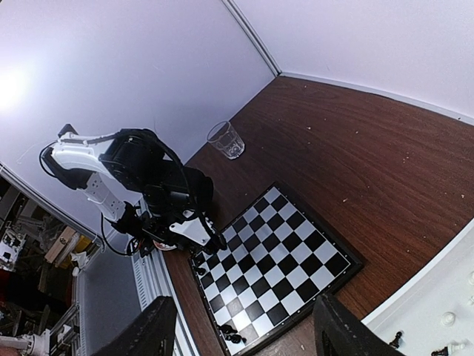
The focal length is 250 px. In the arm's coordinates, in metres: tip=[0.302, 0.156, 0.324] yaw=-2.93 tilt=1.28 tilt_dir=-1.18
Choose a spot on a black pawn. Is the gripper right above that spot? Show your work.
Black pawn: pixel (397, 337)
Where the gripper would land: (359, 347)
Gap right in the image ≈ 0.056 m
Gap up in the image ≈ -0.001 m
Image right, in the arm's axes = (cos(yaw), sin(yaw)) = (cos(-2.93), sin(-2.93)) = (-0.978, -0.210)
Image up, in the arm's axes = (-sin(yaw), cos(yaw)) = (0.210, -0.978)
Move = gap right × image right + gap up × image up = 0.056 × (-0.978, -0.210) + (-0.001) × (0.210, -0.978) = (-0.055, -0.011) m
New position = tip + move = (0.302, 0.156) + (-0.055, -0.011) = (0.247, 0.145) m
Length of the move = √((-0.055)² + (-0.011)²) = 0.056 m
Lined up (within 0.02 m)? 0.056 ≥ 0.02, so no
